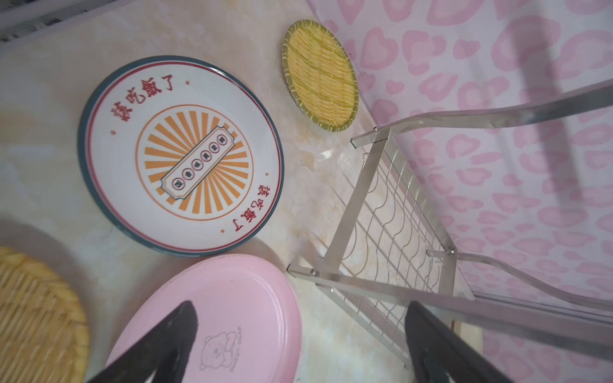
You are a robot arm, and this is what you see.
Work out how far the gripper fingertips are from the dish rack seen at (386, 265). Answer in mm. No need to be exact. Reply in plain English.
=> About 419 millimetres from the dish rack seen at (386, 265).
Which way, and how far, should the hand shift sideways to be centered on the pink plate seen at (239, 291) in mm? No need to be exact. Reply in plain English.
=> It comes to 69 millimetres left.
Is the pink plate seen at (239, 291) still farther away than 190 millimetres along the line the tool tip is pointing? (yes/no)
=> No.
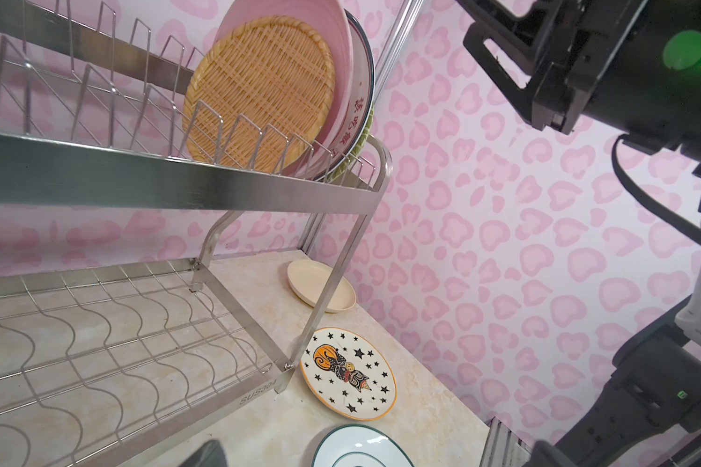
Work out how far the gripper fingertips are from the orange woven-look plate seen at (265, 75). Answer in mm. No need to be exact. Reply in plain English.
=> About 380 millimetres from the orange woven-look plate seen at (265, 75).
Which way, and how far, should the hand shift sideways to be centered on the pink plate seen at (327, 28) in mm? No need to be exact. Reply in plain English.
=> It comes to 42 millimetres left.
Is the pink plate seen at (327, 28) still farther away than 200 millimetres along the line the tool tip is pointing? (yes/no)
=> Yes.
